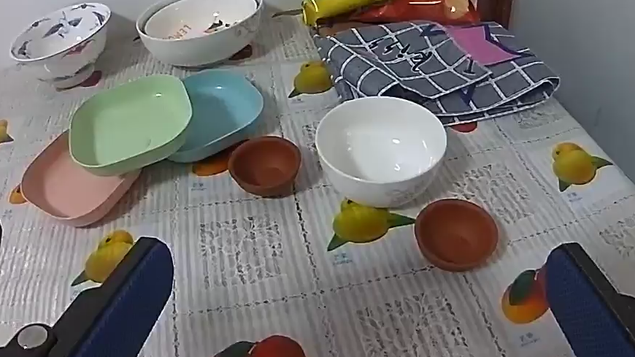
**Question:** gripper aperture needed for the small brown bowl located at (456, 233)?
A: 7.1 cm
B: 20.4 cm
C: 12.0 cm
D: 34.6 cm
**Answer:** A: 7.1 cm

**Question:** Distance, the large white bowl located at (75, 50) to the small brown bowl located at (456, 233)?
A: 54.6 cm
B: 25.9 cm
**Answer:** A: 54.6 cm

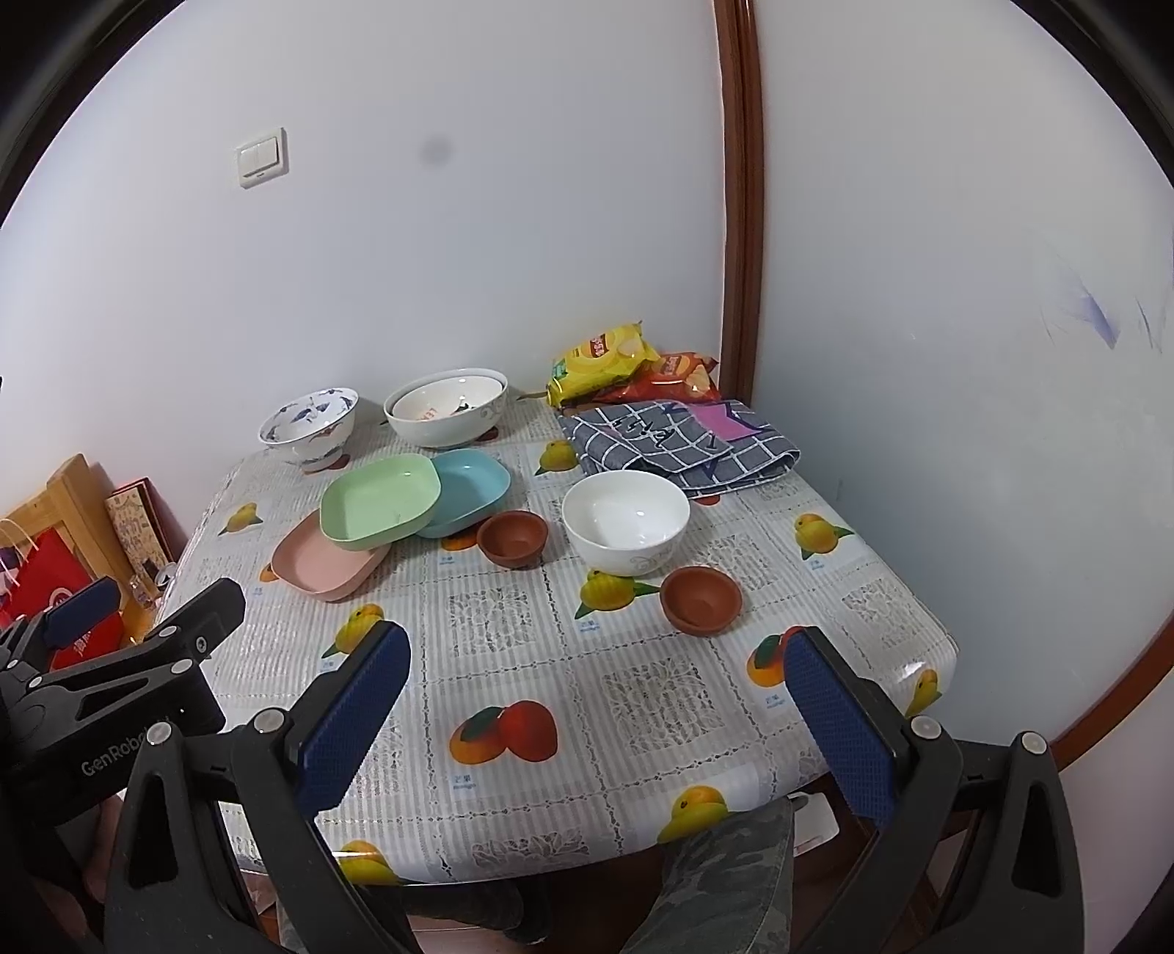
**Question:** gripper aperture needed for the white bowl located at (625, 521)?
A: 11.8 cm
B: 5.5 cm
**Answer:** A: 11.8 cm

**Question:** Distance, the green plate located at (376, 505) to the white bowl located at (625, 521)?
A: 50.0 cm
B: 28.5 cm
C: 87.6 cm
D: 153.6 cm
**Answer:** B: 28.5 cm

